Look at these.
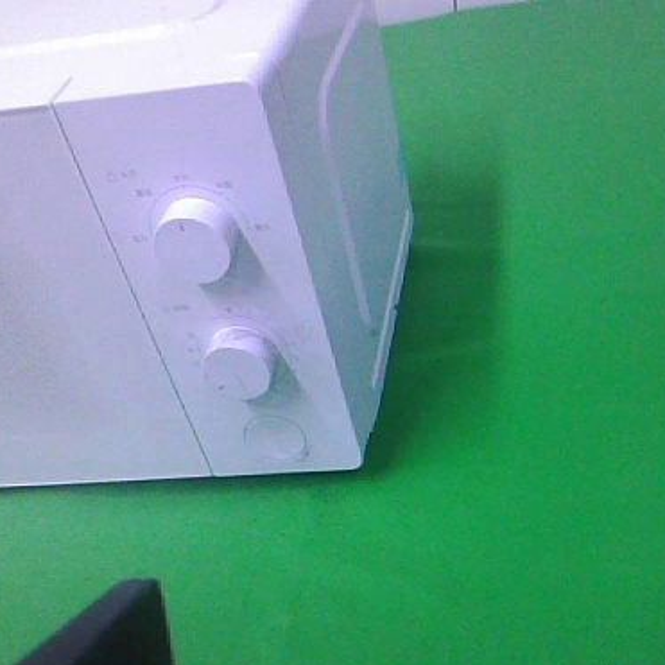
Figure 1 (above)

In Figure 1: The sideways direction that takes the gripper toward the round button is left.
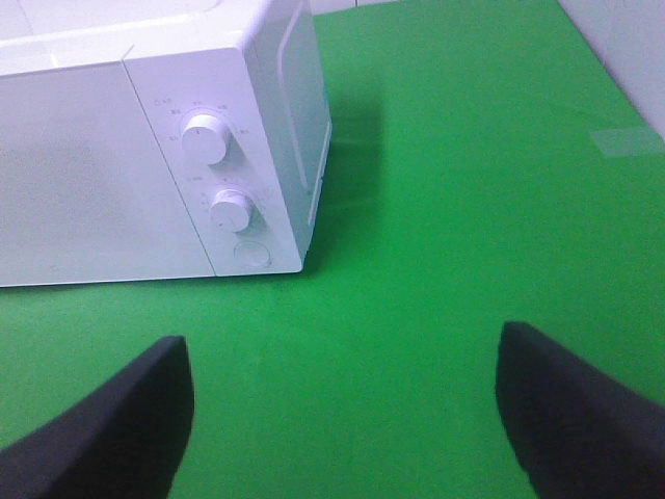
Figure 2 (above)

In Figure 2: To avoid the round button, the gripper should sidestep right.
